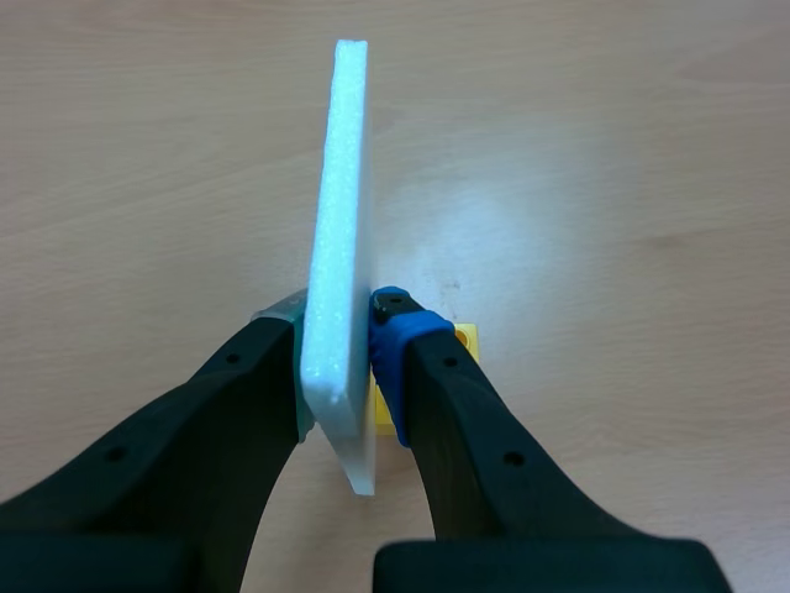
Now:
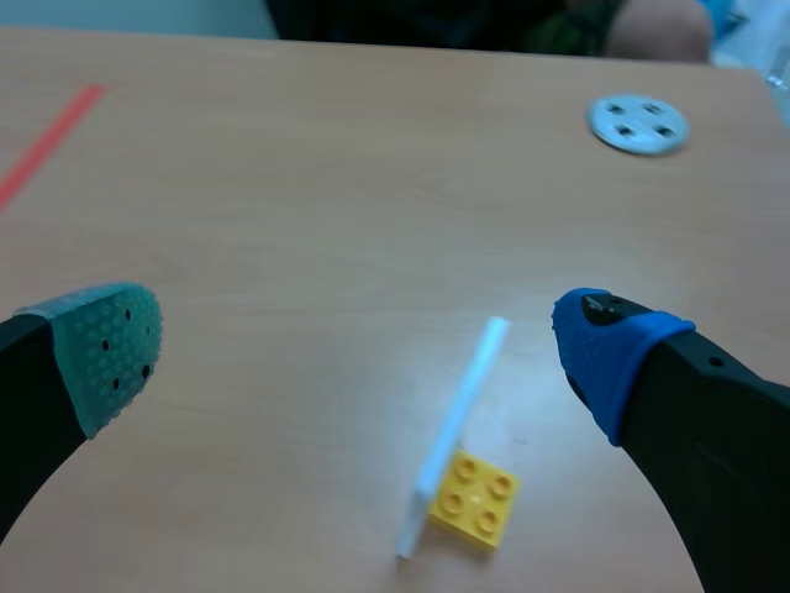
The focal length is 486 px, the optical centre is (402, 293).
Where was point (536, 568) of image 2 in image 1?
hidden
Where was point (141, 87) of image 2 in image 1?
out of view
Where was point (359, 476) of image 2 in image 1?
hidden
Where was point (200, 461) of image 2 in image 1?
[13, 443]
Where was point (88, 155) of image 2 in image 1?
out of view
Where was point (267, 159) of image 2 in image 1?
[2, 13]
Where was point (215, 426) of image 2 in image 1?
[23, 392]
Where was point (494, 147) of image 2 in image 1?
out of view
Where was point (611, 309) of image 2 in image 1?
on the gripper
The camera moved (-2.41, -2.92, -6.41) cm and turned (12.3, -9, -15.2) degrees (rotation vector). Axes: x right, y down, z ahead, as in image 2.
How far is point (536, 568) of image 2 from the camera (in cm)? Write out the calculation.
Match in image 1: hidden, so can't triangulate
Depth ≈ 21.7 cm
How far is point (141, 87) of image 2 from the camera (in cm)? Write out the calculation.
Match in image 1: out of view, so can't triangulate
Depth ≈ 44.0 cm
